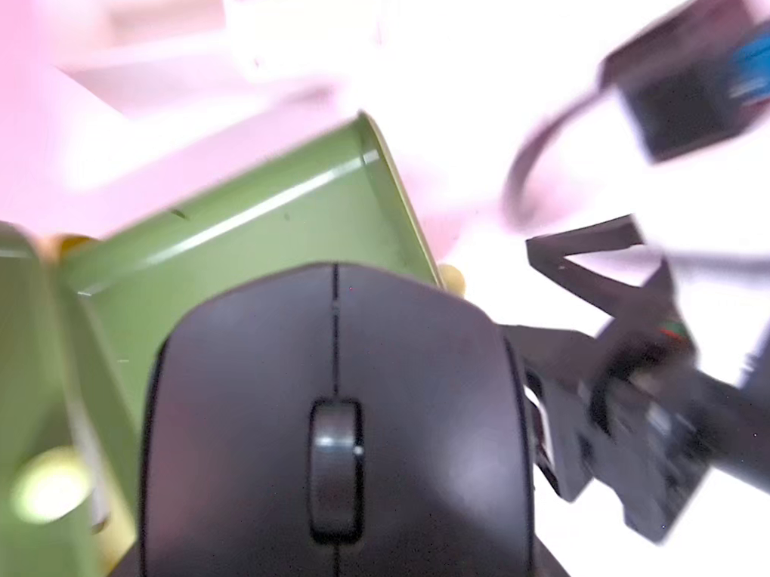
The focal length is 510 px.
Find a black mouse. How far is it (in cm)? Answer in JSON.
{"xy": [340, 513], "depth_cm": 6.7}
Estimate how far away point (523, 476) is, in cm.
7.0
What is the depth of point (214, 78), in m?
0.259
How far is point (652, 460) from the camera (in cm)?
15.7
